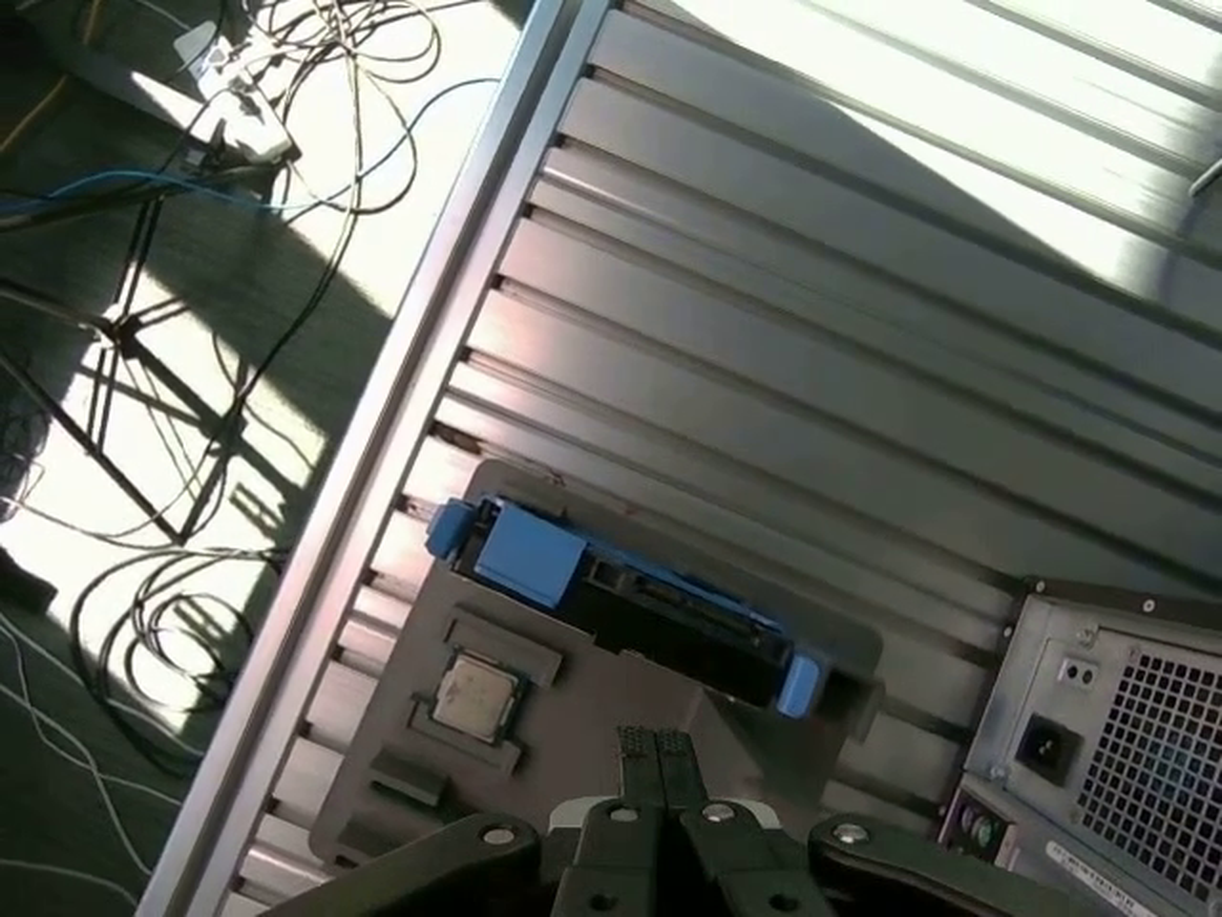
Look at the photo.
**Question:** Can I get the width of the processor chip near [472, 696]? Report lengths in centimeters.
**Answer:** Close to 3.4 cm.

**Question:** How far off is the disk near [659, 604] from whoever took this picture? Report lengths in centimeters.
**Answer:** It's roughly 22.0 cm from the lens.

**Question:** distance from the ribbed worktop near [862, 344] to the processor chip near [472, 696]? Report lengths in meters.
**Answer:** Just about 0.257 m.

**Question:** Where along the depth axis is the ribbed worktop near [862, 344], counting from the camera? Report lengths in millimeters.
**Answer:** The depth is 383 mm.

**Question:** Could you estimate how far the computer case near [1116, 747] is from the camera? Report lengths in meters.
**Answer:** About 0.302 m from the camera.

